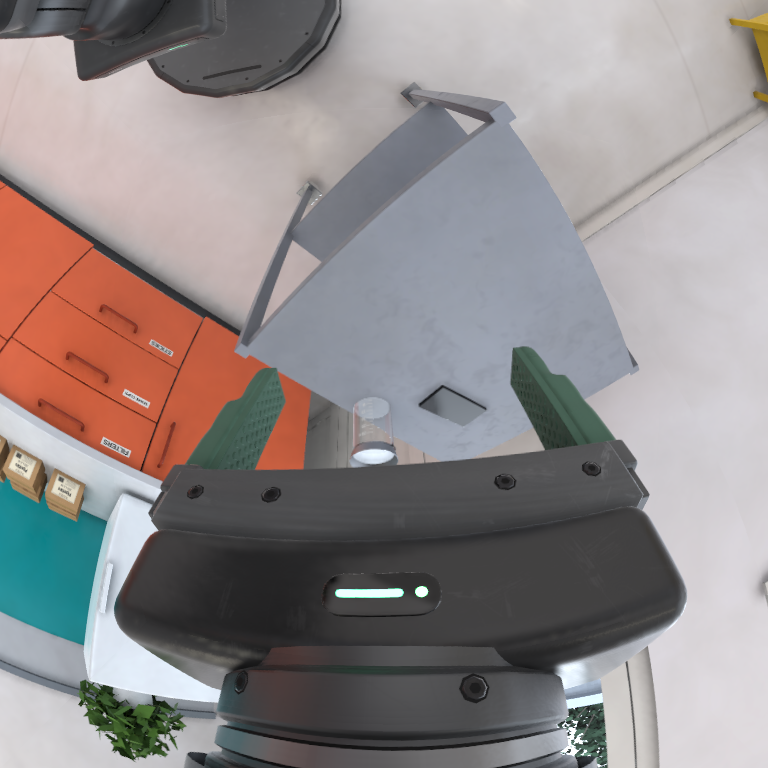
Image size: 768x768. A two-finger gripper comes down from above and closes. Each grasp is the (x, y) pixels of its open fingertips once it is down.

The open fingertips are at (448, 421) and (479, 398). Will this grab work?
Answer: Yes

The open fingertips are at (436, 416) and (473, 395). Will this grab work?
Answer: Yes

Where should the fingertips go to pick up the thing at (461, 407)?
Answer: [[439, 418], [469, 392]]

